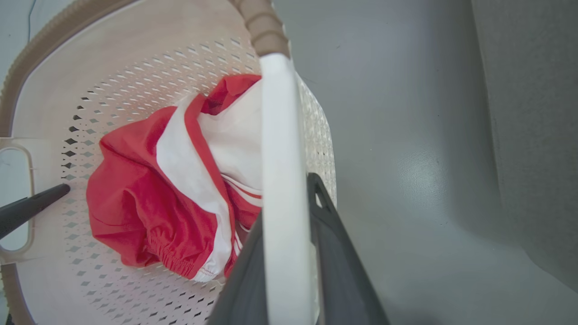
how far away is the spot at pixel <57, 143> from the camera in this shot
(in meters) 0.182 m
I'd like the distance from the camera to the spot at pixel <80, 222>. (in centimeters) 20.1 cm
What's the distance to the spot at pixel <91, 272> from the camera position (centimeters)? 19.1 cm
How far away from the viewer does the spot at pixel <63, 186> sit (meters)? 0.189 m
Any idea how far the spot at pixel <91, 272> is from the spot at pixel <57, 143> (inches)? 4.6 in
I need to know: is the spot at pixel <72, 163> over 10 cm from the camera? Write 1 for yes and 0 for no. 1
